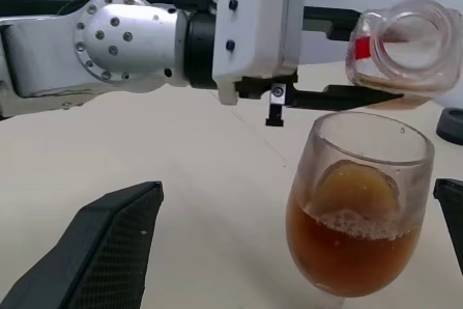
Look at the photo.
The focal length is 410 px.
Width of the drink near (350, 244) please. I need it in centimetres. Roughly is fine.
6 cm
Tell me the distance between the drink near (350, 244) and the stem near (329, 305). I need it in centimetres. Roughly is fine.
9 cm
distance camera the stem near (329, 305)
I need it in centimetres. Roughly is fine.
27 cm
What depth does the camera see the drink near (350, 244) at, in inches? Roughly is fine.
8 in
